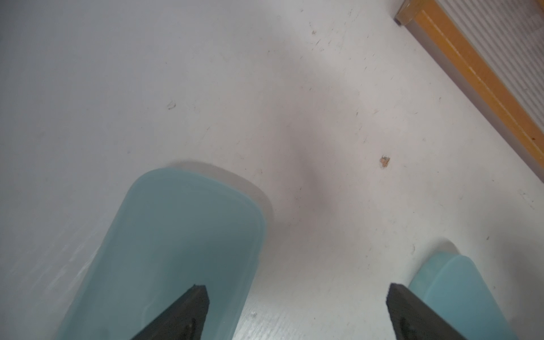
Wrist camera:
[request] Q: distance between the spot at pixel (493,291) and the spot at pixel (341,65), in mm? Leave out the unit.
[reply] 256
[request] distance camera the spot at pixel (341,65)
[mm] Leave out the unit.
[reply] 165
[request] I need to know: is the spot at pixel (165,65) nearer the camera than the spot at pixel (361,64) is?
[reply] Yes
